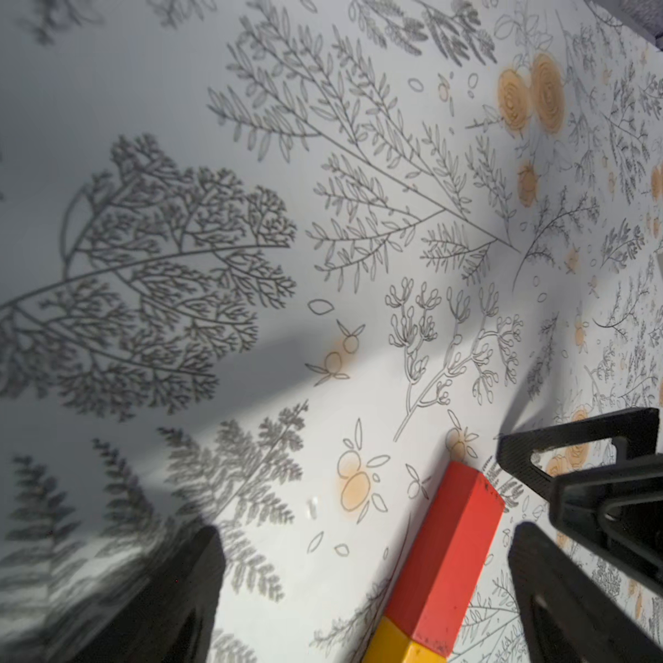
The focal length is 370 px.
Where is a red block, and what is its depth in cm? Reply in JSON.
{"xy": [447, 552], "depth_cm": 14.1}
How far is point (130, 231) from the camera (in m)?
0.085
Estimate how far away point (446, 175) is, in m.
0.156
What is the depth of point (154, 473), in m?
0.089
